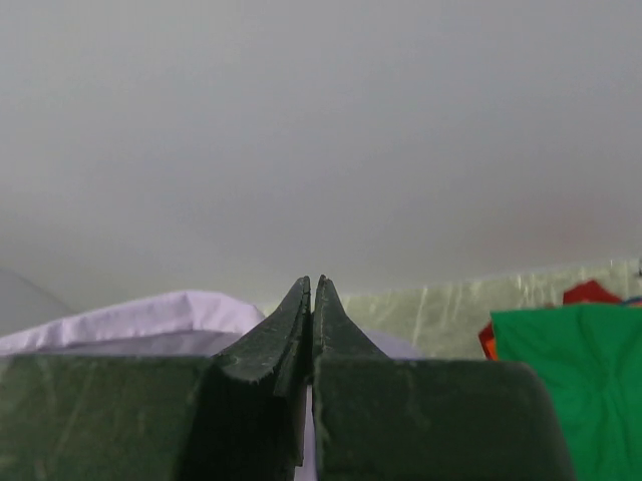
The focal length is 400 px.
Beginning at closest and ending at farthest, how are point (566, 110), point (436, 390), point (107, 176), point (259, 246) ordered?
point (436, 390)
point (566, 110)
point (107, 176)
point (259, 246)

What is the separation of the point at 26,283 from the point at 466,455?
1067 millimetres

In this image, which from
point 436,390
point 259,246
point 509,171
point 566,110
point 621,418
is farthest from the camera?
point 259,246

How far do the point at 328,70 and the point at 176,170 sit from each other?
0.27 metres

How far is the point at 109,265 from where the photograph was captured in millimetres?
770

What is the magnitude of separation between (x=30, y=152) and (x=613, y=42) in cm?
72.8

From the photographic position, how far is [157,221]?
655mm

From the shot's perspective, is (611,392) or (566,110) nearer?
(611,392)

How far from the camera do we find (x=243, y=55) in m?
0.42

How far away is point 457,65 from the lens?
0.41 meters

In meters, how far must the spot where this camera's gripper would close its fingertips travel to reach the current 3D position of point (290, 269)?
0.59

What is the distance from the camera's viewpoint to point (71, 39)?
0.42m

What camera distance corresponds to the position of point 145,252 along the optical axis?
726mm

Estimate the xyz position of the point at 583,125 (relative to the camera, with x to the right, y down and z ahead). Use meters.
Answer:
(0.299, -0.133, 0.459)

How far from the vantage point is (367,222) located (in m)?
0.62

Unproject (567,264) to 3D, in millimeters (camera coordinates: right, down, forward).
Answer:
(406, 44, 666)

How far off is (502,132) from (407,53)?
0.516 ft

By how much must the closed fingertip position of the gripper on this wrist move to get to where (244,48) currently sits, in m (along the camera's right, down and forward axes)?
(-0.084, -0.220, 0.267)

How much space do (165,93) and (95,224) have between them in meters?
0.33

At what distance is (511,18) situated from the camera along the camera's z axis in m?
0.37

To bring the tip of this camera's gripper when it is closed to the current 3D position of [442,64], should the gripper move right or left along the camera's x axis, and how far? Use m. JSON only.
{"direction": "right", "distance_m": 0.126}

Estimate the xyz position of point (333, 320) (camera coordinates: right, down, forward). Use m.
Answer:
(0.001, 0.021, 0.100)

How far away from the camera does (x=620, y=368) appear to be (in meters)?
0.41

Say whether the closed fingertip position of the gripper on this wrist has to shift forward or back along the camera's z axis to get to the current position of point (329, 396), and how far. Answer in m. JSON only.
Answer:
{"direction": "back", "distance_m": 0.117}

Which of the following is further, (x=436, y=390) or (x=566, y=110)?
(x=566, y=110)

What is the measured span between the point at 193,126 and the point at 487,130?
36.4cm

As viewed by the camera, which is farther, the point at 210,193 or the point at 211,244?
the point at 211,244
